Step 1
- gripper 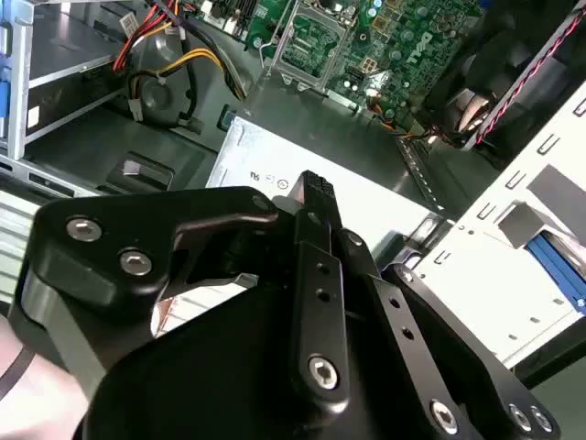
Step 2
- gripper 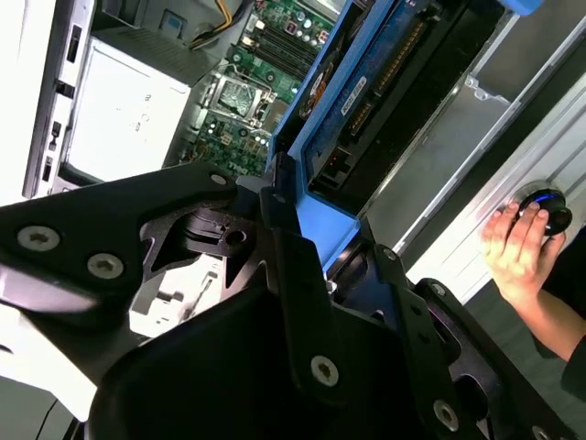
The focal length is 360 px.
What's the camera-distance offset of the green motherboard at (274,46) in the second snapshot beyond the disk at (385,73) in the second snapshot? 27.1 centimetres
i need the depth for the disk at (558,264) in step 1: 32.9 centimetres
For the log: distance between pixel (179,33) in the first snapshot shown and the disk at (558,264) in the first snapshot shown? 39.6 centimetres
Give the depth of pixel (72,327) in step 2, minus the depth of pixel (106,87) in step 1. -22.7 centimetres
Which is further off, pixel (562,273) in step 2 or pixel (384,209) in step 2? pixel (562,273) in step 2
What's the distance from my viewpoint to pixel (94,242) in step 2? 6.9 centimetres
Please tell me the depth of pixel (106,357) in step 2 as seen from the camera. 6.3 centimetres
